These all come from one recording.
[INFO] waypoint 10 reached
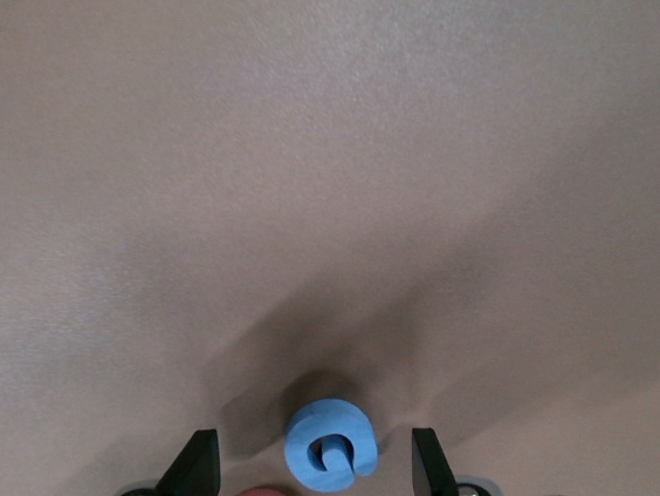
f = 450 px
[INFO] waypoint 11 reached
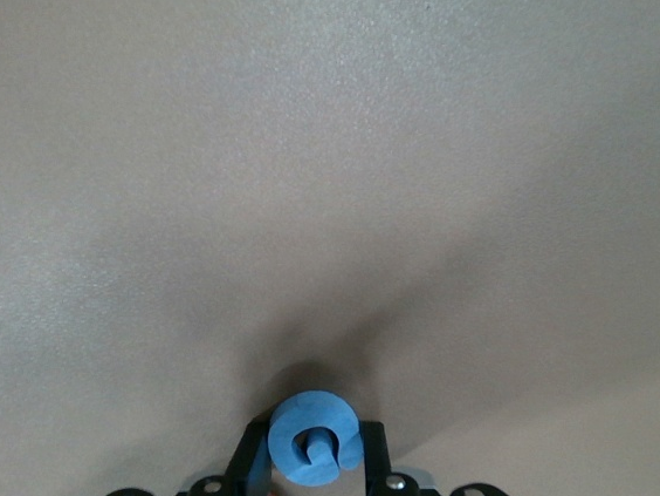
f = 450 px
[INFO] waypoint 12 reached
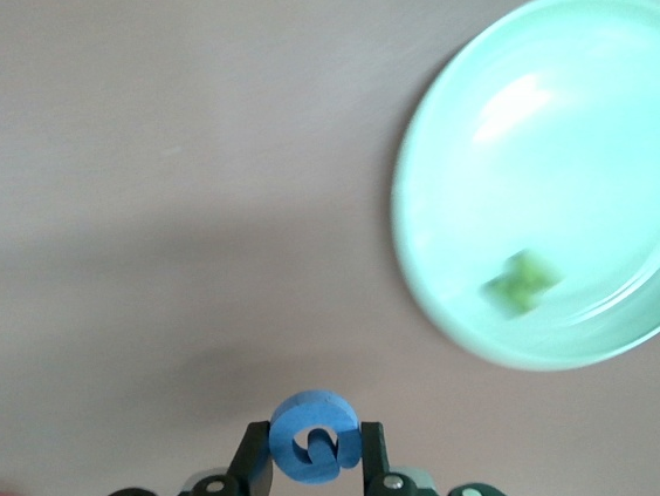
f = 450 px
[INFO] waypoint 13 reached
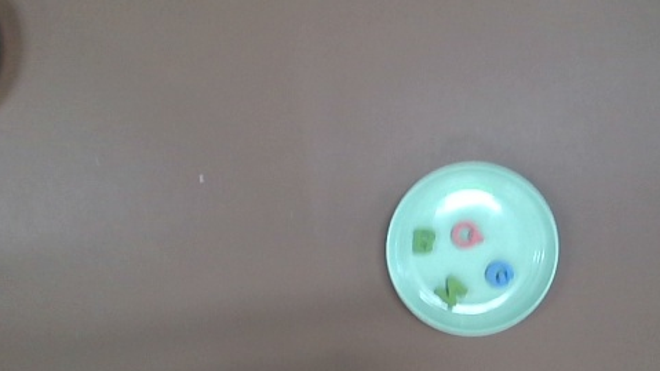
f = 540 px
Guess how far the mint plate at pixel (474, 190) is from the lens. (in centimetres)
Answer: It's 63.0 centimeters away.
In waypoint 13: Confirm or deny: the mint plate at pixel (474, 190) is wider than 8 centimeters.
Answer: yes
